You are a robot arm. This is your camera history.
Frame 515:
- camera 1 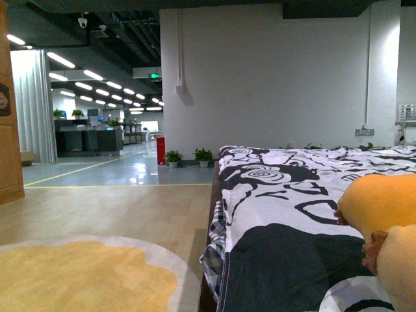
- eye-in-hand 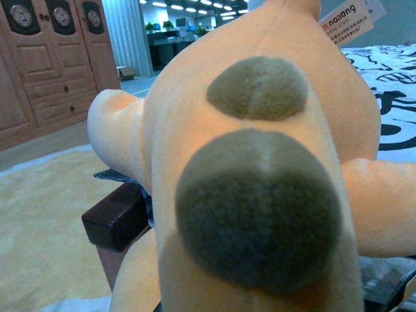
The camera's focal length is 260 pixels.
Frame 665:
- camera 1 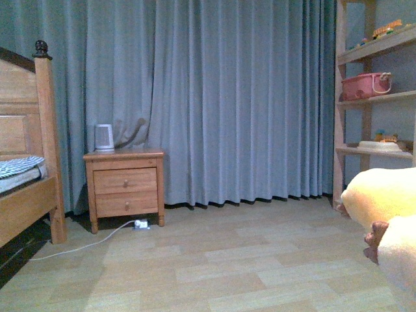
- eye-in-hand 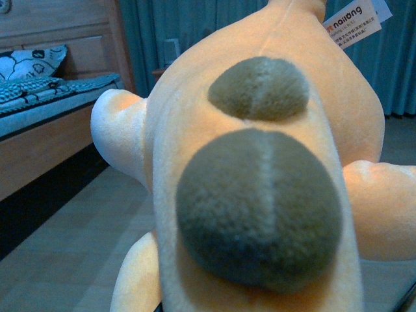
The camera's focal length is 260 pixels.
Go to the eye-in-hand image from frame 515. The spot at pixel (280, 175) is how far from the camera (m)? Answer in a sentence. Measured from the camera, the spot at pixel (280, 175) is 0.111 m away.
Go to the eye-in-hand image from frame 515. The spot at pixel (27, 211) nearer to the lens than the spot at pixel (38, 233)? no
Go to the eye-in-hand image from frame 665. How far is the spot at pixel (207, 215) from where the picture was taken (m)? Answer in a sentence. Looking through the camera, the spot at pixel (207, 215) is about 0.084 m away.
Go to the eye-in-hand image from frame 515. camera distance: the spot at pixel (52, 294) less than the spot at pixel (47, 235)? yes
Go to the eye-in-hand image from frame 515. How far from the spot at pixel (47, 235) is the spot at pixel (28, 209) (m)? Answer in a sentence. Measured point to point, the spot at pixel (28, 209) and the spot at pixel (47, 235) are 0.300 m apart.
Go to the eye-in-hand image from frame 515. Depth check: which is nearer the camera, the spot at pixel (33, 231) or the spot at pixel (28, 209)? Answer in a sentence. Measured from the camera, the closer of the spot at pixel (33, 231) and the spot at pixel (28, 209) is the spot at pixel (33, 231).
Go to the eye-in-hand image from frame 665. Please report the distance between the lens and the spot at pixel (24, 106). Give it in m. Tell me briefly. The spot at pixel (24, 106) sits 1.001 m from the camera.
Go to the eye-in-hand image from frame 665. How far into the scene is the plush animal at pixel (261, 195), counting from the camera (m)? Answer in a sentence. Looking through the camera, the plush animal at pixel (261, 195) is about 0.082 m away.
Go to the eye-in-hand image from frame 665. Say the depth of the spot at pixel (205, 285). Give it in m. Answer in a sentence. Seen from the camera, the spot at pixel (205, 285) lies at a depth of 0.089 m.
